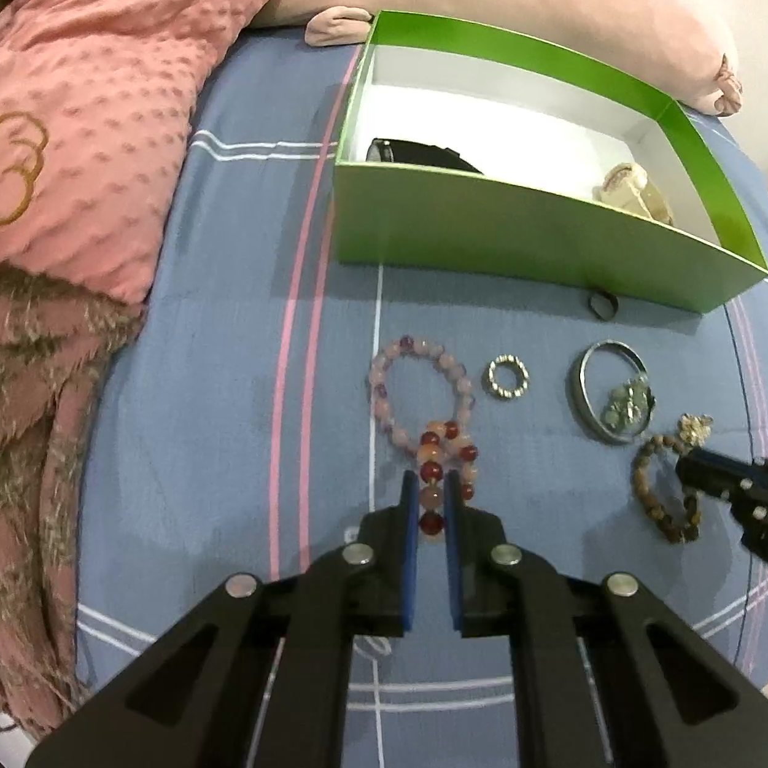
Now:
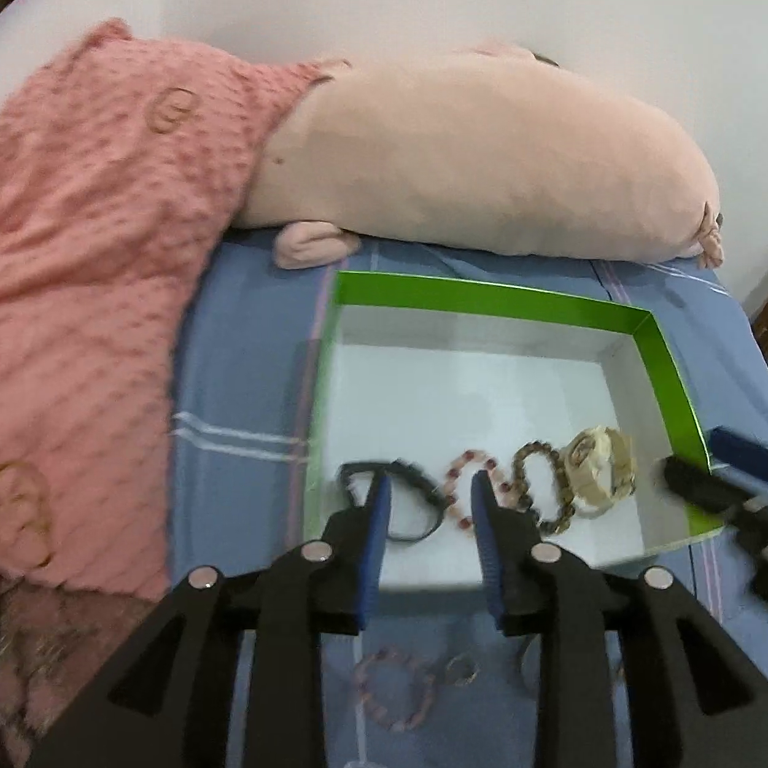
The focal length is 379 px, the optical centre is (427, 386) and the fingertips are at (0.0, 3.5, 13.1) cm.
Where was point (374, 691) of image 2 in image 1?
[394, 394]
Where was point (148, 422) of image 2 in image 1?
[168, 121]
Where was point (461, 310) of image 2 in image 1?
[496, 60]
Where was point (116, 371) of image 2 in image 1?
[144, 80]
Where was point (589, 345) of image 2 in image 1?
[616, 123]
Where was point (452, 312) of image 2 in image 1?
[486, 61]
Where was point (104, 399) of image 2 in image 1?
[129, 90]
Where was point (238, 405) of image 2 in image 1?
[262, 124]
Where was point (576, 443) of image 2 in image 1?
[612, 173]
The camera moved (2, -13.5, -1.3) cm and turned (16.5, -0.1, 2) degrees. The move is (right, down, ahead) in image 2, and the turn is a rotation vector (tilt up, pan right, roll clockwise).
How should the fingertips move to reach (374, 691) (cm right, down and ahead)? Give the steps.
Same point in image 1: (394, 394)
Lens distortion: too large to triangulate
Depth by eye ≈ 18.1 cm
Right of the camera ≈ -3.4 cm
Down from the camera ≈ 19.4 cm
From the fingertips = (right, down, depth) − fingertips = (-3.4, 19.4, 18.1) − (0.0, 3.5, 13.1) = (-3.4, 15.9, 5.0) cm
Between the fingers? no
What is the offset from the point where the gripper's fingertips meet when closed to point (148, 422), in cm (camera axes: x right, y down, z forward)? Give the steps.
Same point in image 1: (168, 121)
Lens distortion: too large to triangulate
Depth by eye ≈ 20.2 cm
Right of the camera ≈ -18.6 cm
Down from the camera ≈ 2.4 cm
From the fingertips = (right, down, depth) − fingertips = (-18.6, 2.4, 20.2) − (0.0, 3.5, 13.1) = (-18.6, -1.1, 7.1) cm
Between the fingers? no
